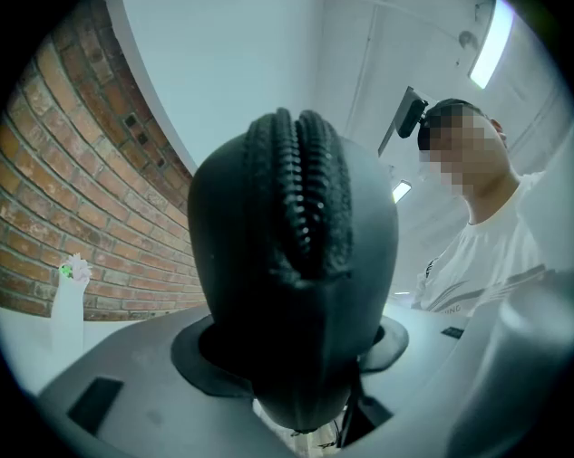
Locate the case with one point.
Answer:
(296,289)

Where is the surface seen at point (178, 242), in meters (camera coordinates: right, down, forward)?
(-0.552, 0.066, 0.591)

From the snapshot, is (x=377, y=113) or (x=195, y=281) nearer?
(x=195, y=281)

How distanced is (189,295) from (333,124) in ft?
7.683

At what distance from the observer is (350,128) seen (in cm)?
146.5

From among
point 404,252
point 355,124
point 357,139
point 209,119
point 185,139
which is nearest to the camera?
point 185,139

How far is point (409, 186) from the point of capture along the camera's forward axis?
147.1 centimetres

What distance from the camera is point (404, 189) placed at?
1.563 meters

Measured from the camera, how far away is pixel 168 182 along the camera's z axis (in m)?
0.445

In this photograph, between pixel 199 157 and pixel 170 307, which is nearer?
pixel 199 157

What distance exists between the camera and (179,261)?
63.0cm

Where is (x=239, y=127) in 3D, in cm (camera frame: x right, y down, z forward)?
(-21.8, -47.0, 52.9)

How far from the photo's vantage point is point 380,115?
119.4cm

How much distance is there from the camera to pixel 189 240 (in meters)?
0.661

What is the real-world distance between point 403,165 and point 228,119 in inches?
73.23

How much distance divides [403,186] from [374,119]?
3.308ft

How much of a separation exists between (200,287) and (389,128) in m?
2.445

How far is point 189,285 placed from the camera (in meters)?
0.746
